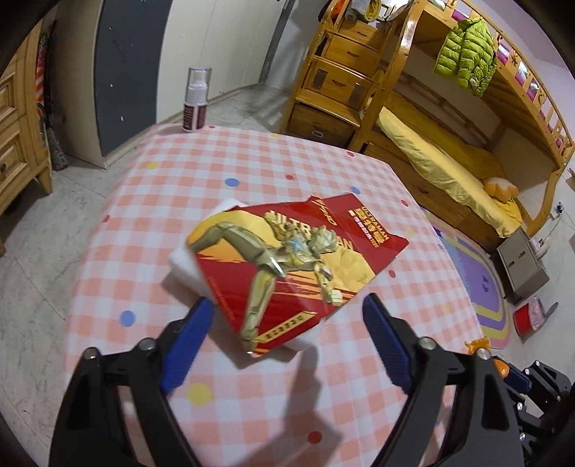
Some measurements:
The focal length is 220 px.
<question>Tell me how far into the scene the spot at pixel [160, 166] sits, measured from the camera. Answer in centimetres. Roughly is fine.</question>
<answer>21 cm</answer>
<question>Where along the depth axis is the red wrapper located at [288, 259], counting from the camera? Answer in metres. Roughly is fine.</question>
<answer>0.13 m</answer>
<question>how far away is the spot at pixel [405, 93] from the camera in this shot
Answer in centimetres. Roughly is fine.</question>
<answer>179 cm</answer>
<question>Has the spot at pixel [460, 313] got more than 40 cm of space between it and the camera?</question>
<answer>No</answer>
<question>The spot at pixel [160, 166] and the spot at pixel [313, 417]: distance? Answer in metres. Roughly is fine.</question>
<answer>0.27 m</answer>
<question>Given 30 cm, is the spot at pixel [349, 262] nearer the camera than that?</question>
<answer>Yes</answer>
